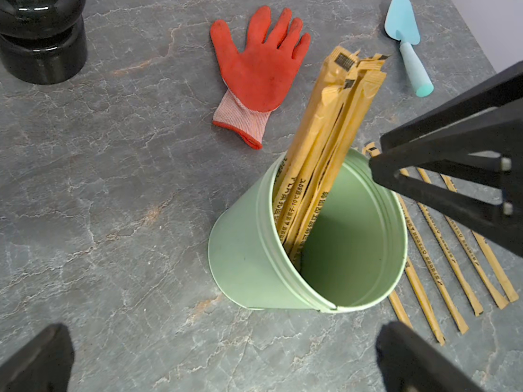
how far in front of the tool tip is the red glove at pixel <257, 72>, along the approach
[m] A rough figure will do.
0.37

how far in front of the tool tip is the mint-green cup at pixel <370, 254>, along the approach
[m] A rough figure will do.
0.12

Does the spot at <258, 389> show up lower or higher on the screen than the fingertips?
lower

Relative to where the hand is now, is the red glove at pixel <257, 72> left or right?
right

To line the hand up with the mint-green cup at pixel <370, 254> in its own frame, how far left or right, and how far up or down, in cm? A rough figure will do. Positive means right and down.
11, 8

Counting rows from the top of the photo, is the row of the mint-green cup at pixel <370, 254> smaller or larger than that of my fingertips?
smaller

